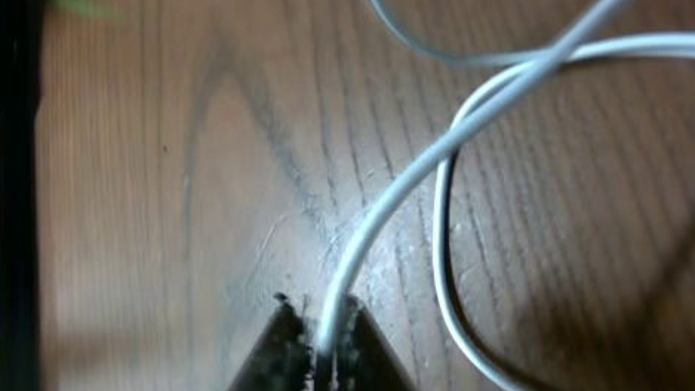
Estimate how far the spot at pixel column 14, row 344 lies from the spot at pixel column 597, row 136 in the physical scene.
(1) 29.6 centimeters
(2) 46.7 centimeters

1

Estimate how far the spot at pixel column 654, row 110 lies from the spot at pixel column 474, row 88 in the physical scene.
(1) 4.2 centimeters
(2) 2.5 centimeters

1

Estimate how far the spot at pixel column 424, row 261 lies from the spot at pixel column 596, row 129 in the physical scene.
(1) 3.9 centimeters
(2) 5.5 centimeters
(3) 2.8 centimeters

2

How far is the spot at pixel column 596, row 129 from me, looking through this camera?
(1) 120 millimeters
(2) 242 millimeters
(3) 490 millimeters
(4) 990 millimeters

1

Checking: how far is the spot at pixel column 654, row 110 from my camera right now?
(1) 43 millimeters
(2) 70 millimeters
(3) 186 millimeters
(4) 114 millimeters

4

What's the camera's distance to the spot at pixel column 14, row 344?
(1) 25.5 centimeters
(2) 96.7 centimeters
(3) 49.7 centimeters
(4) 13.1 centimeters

1

